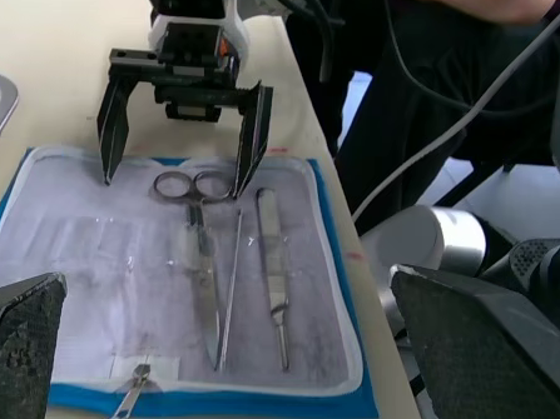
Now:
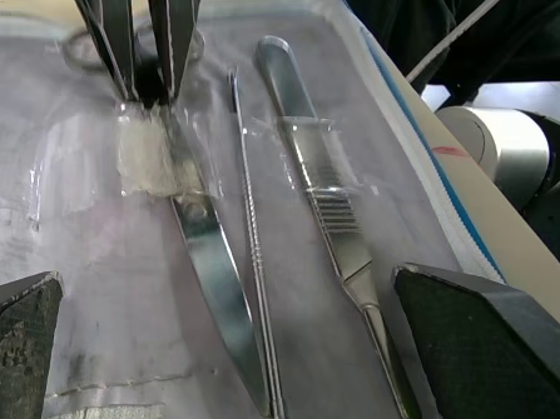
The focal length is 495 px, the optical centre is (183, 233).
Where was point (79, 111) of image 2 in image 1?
[155, 216]
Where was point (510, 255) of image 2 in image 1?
[363, 314]
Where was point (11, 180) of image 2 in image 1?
[120, 250]
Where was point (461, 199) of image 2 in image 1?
[348, 283]
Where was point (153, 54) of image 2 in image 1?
[198, 187]
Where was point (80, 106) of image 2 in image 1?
[156, 213]
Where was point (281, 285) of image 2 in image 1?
[242, 313]
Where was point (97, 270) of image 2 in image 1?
[158, 297]
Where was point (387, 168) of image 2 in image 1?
[311, 263]
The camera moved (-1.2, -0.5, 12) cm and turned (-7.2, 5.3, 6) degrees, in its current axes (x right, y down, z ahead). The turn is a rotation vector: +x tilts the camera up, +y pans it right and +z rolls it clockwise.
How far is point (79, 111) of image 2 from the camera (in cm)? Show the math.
Same point in image 1: (155, 216)
Lens distortion: small
With the camera's turn undone = (155, 216) rotated by (7.2, -5.3, -6) degrees = (103, 158)
Parallax in y = 158 - 111 = 47 px
Pixels from centre = 158 - 233 = -75 px
Depth = (focal length * move down - pixels from centre * move ahead) / parallax = (495 * (-0.5) - (-75) * 12) / 47 = (-247.5 - (-900)) / 47 = 652.5 / 47 = 13.9 cm
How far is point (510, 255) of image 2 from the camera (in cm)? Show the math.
Same point in image 1: (363, 314)
Lens distortion: small
With the camera's turn undone = (363, 314) rotated by (7.2, -5.3, -6) degrees = (315, 234)
Parallax in x = 315 - 510 = -195 px
Pixels from centre = 315 - 183 = 132 px
Depth = (focal length * move right - pixels from centre * move ahead) / parallax = (495 * (-1.2) - 132 * 12) / (-195) = (-594 - 1584) / (-195) = -2178 / (-195) = 11.2 cm
